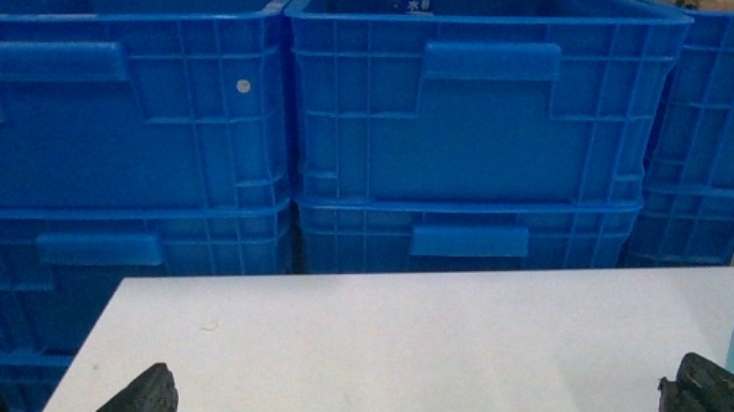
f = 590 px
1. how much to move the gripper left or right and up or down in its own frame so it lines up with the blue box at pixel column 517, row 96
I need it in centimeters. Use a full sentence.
Aligning the claw with the blue box at pixel column 517, row 96 in the end effector's frame takes 11 cm to the right and 6 cm down.
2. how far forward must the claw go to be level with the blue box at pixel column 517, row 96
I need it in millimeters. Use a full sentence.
The fingertips would draw level with the blue box at pixel column 517, row 96 after a forward move of 398 mm.
